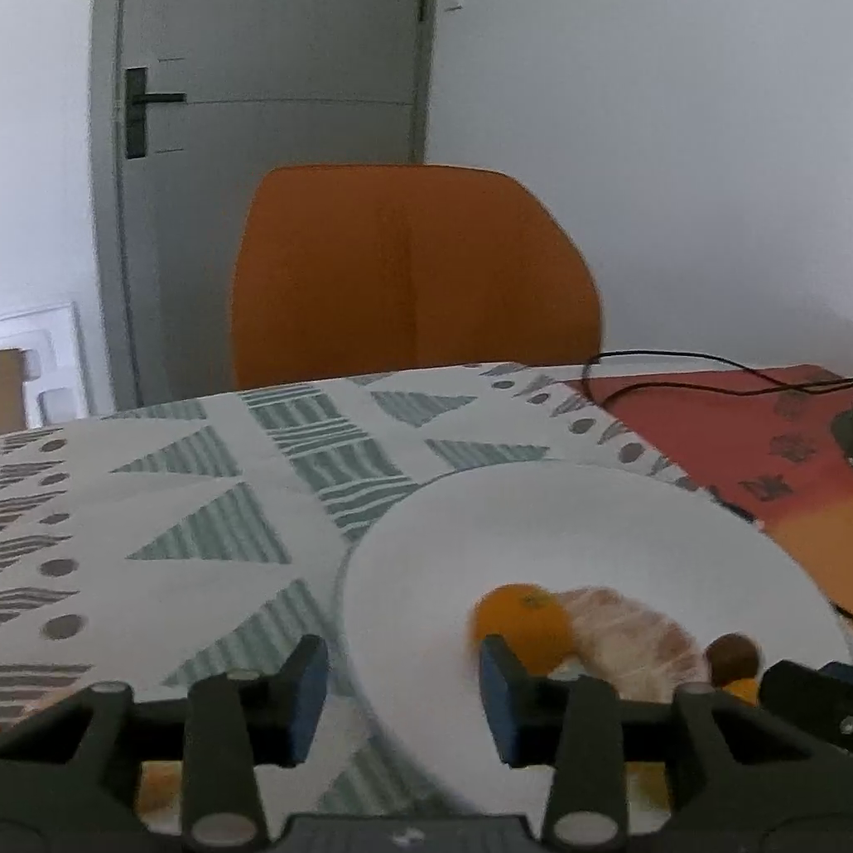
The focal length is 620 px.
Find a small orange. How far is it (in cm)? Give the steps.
Pixel: (520, 614)
Endpoints: (477, 603), (574, 648)
Span in pixels = sqrt((574 - 477)^2 + (648 - 603)^2) = 107 px
Physical span: about 4.0 cm
Distance = focal length * physical span / span in pixels = 620 * 4.0 / 107 = 23.2 cm
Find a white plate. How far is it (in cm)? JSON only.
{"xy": [547, 523], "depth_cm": 28.3}
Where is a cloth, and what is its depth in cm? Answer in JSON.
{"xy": [171, 546], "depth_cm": 28.2}
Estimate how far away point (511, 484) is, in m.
0.287
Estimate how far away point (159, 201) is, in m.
1.296
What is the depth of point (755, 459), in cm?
41.8
